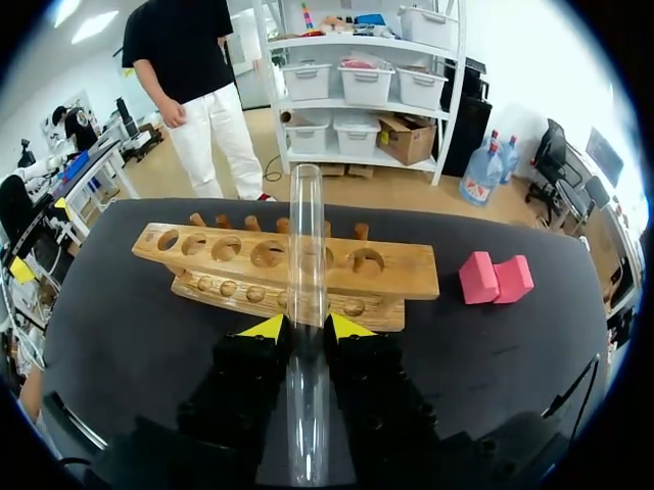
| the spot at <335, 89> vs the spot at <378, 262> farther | The spot at <335, 89>. |
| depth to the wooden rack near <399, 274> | 11.4 centimetres. |
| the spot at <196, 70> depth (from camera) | 58.3 centimetres. |
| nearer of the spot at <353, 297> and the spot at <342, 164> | The spot at <353, 297>. |
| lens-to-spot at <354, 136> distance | 126.7 centimetres. |
